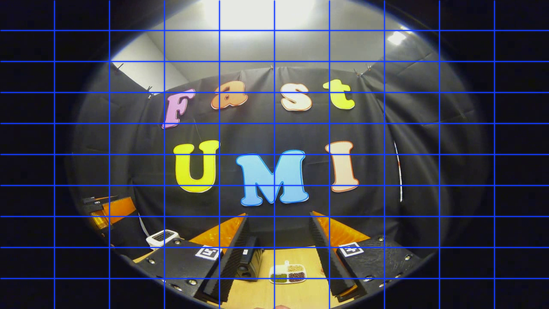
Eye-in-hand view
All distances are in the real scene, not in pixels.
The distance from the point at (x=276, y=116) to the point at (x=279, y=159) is 27cm.
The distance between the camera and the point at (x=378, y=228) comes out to 58cm.
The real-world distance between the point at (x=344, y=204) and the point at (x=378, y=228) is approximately 37cm.
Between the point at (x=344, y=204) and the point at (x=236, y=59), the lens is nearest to the point at (x=344, y=204).
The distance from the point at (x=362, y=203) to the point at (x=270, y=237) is 56cm.
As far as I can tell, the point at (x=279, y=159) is 68cm from the camera.
